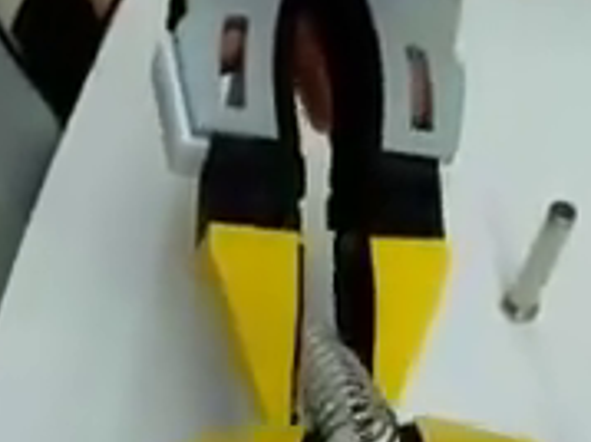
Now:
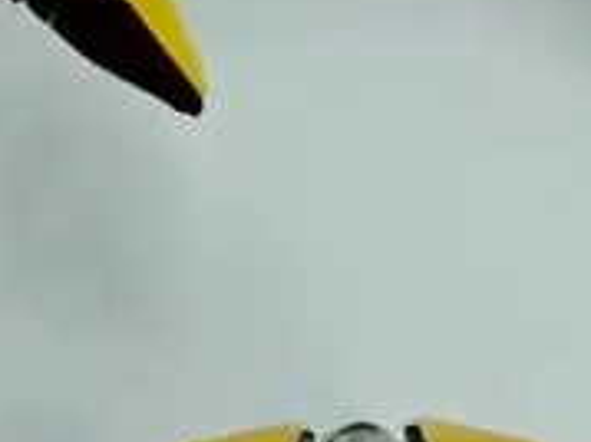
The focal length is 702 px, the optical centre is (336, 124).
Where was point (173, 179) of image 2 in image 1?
hidden
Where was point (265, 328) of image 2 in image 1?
[468, 204]
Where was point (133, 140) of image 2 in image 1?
hidden
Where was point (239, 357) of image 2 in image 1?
[455, 217]
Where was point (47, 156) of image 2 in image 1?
hidden
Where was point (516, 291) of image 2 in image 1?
out of view
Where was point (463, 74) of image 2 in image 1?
[577, 73]
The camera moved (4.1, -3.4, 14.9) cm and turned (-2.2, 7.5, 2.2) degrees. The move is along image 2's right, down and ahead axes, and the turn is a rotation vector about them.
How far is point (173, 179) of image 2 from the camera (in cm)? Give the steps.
Match in image 1: hidden, so can't triangulate
Depth ≈ 23.6 cm
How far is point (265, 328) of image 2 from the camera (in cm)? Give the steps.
Match in image 1: (468, 204)
Lens distortion: too large to triangulate
Depth ≈ 19.3 cm
